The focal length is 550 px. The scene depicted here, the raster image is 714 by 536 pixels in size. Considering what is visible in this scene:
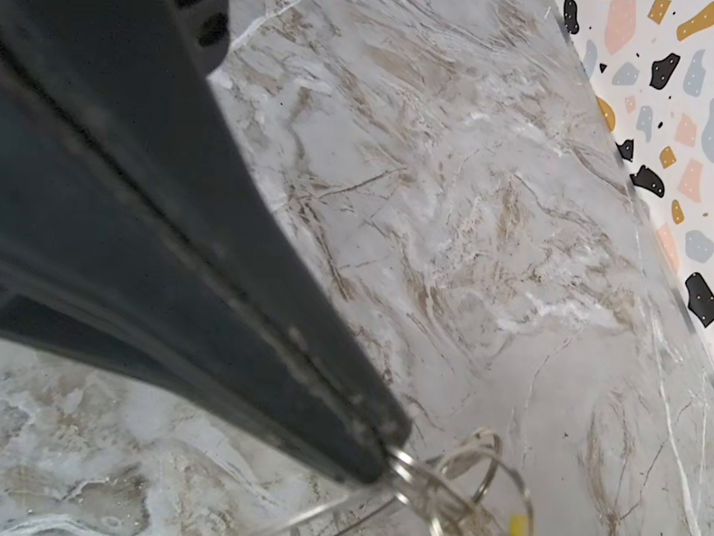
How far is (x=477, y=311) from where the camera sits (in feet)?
1.48

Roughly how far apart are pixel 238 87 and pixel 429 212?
0.17 metres

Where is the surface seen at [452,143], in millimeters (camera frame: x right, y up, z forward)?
(94, 110, 534)

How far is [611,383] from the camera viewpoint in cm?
46.2

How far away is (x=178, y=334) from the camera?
0.07m

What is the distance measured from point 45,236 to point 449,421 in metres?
0.36

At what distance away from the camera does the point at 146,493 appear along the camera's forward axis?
32.8cm

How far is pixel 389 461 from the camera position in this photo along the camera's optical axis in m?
0.08

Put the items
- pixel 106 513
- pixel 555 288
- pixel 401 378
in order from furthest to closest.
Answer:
pixel 555 288 → pixel 401 378 → pixel 106 513

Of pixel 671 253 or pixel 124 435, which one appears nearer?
pixel 124 435

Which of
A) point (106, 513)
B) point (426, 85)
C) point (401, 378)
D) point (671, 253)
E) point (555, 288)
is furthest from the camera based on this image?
point (671, 253)

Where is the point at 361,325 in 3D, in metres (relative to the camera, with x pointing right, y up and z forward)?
(0.007, -0.040, 0.413)

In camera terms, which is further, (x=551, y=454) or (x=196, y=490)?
(x=551, y=454)

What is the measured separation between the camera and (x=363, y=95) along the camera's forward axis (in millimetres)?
523

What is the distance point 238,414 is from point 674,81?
0.67 meters

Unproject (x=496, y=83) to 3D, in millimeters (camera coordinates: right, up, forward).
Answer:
(154, 186, 601)

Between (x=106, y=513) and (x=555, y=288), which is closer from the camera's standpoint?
(x=106, y=513)

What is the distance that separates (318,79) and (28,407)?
0.31 m

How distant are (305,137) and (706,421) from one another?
1.474 ft

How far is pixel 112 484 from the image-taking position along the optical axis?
12.82 inches

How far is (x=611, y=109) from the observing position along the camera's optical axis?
672mm

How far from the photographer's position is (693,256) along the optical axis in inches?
22.41

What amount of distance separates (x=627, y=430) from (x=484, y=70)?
1.261 ft
